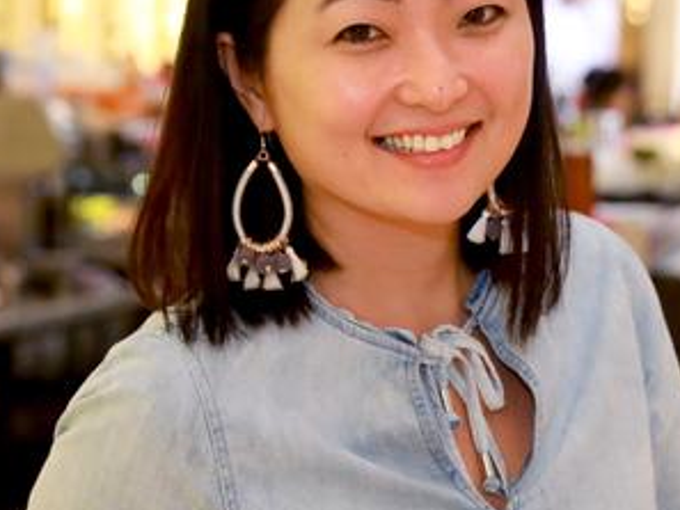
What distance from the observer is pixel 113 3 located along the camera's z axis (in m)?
14.8

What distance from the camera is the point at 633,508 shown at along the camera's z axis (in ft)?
5.04

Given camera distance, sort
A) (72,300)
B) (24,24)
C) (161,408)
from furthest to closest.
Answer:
(24,24), (72,300), (161,408)

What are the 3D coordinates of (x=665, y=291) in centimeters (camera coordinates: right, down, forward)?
(78, 9, 545)

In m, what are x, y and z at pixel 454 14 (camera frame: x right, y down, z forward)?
(0.07, -0.15, 1.43)

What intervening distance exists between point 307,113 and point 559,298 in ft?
0.88

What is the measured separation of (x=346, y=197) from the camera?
1449mm

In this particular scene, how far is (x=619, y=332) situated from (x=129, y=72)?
939 cm

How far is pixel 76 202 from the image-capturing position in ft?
29.0

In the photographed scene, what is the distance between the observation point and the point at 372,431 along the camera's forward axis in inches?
57.7

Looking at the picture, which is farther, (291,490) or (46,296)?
(46,296)

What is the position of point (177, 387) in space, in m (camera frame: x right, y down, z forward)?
(-0.10, 0.08, 1.41)

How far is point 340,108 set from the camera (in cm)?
142

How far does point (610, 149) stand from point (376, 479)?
7245 millimetres

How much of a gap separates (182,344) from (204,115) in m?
0.16

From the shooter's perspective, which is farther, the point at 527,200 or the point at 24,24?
the point at 24,24

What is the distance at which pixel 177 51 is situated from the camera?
1.52 meters

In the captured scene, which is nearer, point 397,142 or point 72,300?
point 397,142

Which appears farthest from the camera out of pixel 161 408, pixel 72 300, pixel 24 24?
pixel 24 24

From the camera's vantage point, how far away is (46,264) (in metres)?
6.83

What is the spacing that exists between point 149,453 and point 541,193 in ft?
1.24

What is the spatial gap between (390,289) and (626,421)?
0.19 metres

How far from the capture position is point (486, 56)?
4.72 feet
